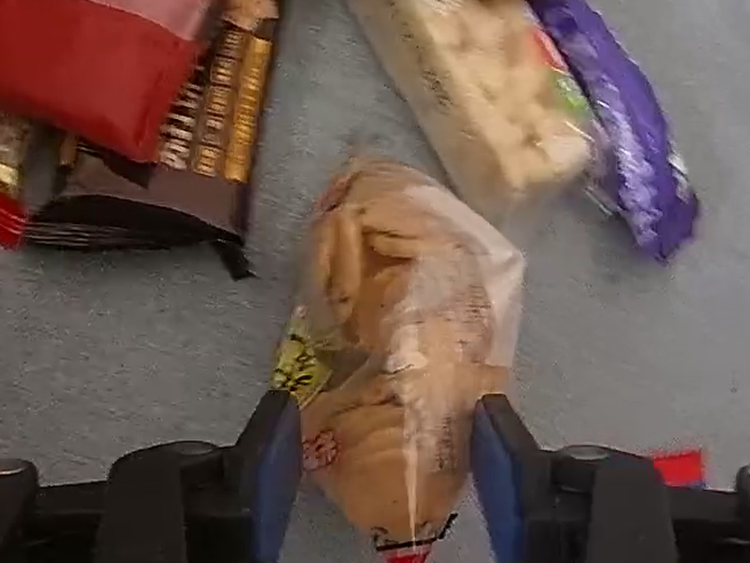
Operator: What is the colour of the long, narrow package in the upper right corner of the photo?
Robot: Purple
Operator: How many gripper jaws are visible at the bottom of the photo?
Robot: There are two gripper jaws visible.
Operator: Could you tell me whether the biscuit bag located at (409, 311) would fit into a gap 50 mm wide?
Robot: yes
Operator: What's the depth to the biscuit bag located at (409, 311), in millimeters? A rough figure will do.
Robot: 146 mm
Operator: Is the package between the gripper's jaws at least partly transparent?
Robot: Yes, it is.
